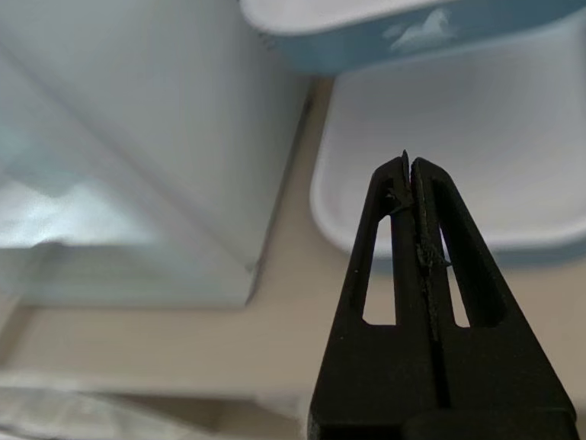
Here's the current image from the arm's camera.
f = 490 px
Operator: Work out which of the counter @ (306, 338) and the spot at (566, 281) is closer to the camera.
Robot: the spot at (566, 281)
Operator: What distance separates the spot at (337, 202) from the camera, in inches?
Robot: 22.7 in
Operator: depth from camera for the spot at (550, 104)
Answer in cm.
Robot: 54.0 cm
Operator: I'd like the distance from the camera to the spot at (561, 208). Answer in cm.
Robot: 46.4 cm
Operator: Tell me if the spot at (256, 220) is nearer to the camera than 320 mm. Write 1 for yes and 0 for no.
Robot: 0
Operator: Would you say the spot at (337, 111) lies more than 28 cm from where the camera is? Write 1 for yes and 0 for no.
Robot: 1
